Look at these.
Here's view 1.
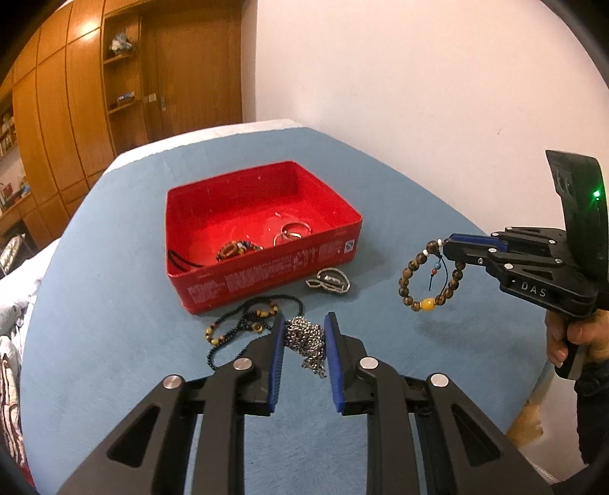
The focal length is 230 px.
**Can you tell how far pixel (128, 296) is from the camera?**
Approximately 26.2 cm

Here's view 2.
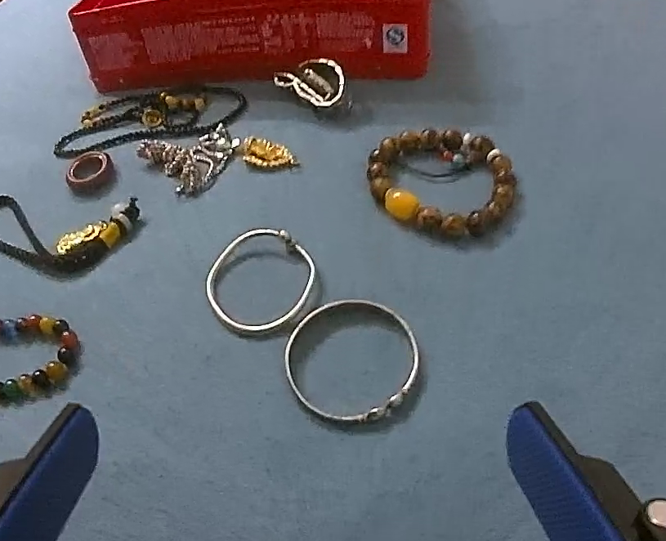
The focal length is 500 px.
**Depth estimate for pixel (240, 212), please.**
Approximately 23.9 cm

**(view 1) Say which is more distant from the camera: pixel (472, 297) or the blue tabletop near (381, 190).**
The blue tabletop near (381, 190)

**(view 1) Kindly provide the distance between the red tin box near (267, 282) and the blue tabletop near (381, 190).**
Approximately 37.4 cm

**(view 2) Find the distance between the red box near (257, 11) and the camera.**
Approximately 27.5 cm

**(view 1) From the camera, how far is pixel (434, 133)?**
Approximately 51.2 cm

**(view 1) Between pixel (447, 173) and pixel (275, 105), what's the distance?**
Approximately 135.7 cm

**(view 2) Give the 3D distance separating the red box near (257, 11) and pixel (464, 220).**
Approximately 18.0 cm

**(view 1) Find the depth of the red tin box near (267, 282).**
Approximately 27.7 cm

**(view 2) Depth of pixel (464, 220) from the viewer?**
Approximately 21.6 cm

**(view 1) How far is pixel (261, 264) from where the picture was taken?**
Approximately 25.4 cm

